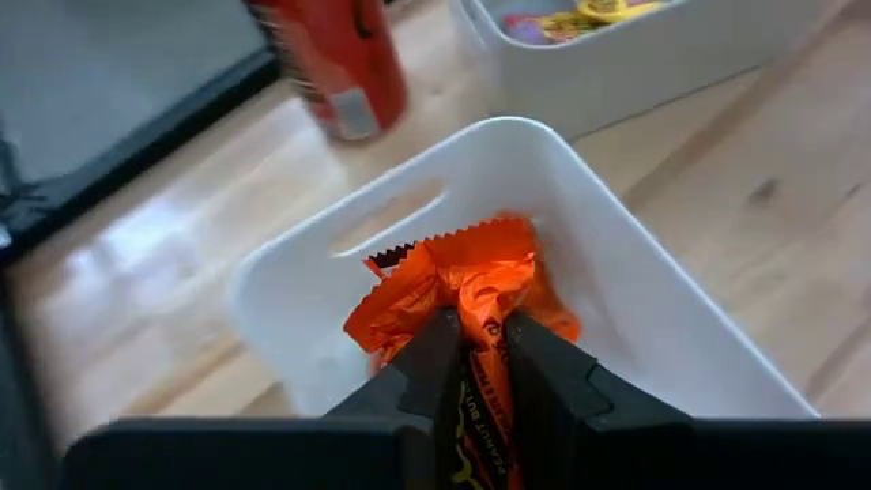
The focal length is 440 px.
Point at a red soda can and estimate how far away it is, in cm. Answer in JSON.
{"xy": [328, 34], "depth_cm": 20.6}
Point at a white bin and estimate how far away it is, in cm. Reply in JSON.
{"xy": [660, 335], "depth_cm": 17.0}
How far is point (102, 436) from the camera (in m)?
0.035
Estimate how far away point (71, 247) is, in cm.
28.6
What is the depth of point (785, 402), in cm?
12.2
